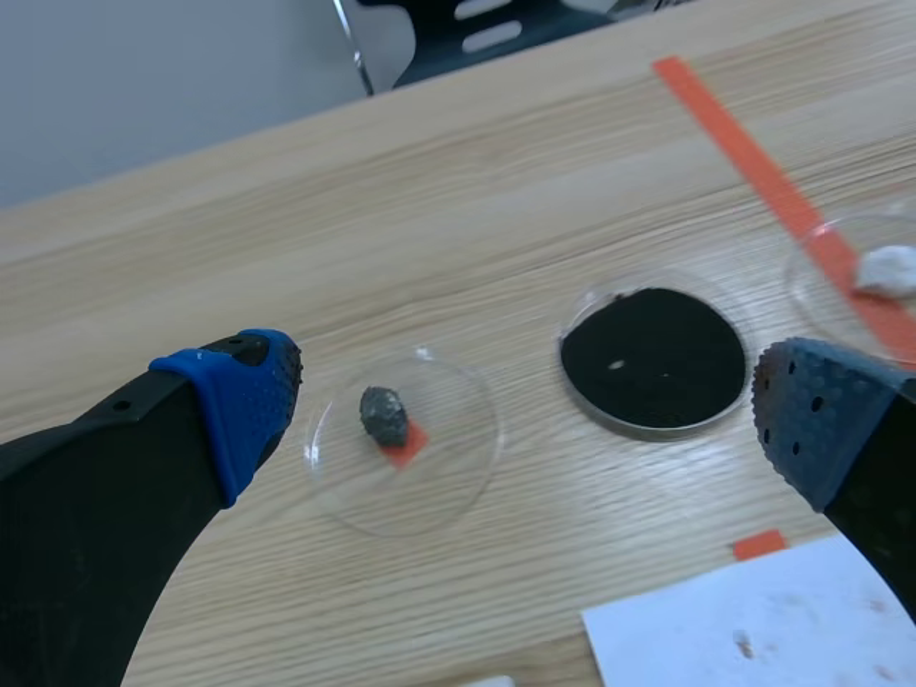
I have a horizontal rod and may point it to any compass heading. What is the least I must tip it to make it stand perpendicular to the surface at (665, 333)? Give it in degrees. 88
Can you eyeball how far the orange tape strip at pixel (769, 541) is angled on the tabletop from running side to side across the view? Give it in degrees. 13
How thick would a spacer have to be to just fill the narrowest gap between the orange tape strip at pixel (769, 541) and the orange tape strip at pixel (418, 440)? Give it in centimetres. 13.5
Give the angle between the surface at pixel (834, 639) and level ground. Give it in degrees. 1
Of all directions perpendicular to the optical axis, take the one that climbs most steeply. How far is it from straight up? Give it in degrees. 53
